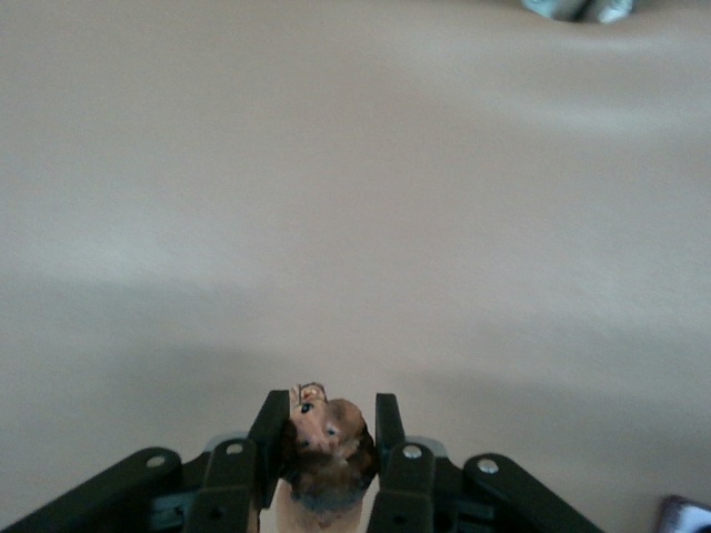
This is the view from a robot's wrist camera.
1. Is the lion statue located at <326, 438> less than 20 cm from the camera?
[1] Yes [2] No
[1]
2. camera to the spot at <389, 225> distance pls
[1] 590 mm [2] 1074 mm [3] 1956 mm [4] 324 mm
[4]
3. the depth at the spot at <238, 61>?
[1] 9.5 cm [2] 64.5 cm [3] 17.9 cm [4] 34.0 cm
[4]
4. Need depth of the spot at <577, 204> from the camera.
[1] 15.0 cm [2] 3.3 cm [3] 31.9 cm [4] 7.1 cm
[3]
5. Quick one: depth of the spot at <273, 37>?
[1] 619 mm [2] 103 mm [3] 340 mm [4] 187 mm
[3]
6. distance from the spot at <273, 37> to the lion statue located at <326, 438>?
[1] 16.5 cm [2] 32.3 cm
[2]
